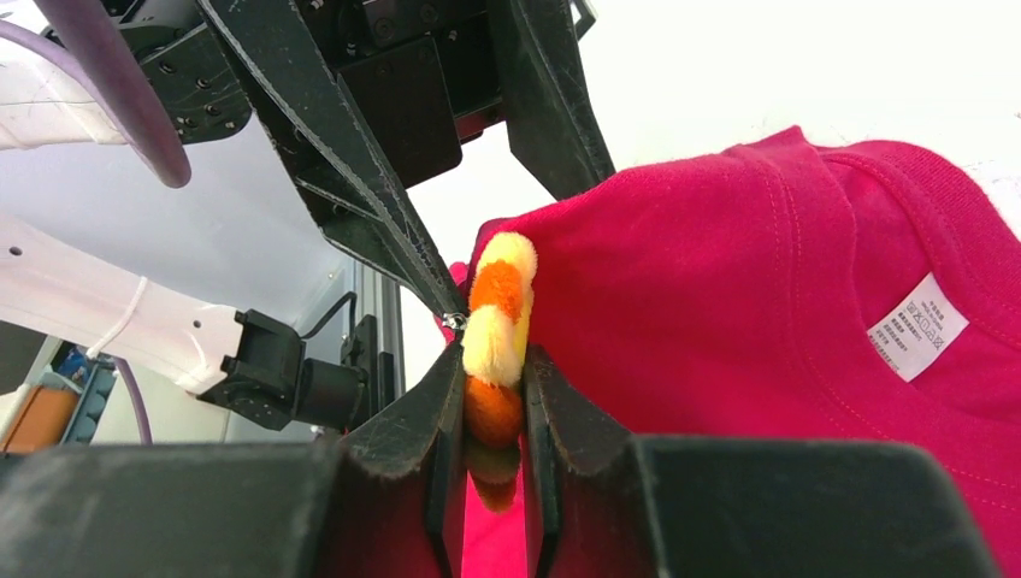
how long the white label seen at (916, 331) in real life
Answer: 2.9 centimeters
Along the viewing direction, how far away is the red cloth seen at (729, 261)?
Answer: 15.2 centimeters
